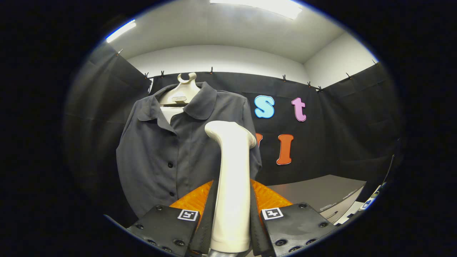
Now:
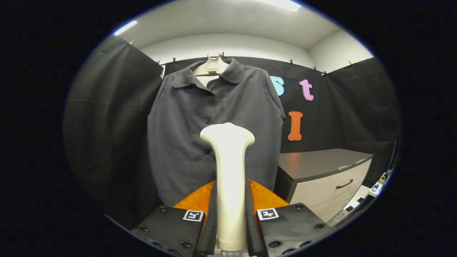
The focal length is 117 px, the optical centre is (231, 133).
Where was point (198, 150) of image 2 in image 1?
[163, 190]
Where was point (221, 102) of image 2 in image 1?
[184, 145]
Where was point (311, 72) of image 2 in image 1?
[304, 89]
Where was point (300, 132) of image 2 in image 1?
[290, 156]
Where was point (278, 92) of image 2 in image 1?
[267, 114]
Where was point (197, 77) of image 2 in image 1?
[162, 109]
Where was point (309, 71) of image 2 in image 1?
[302, 87]
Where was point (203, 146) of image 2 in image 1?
[167, 189]
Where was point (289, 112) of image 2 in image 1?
[278, 137]
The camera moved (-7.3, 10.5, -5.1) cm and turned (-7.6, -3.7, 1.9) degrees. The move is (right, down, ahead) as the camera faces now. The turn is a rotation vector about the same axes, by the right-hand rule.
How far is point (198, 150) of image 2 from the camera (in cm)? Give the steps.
Match in image 1: (163, 190)
Lens distortion: too large to triangulate
Depth ≈ 32.8 cm
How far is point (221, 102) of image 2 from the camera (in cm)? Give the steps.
Match in image 1: (184, 145)
Lens distortion: too large to triangulate
Depth ≈ 34.7 cm
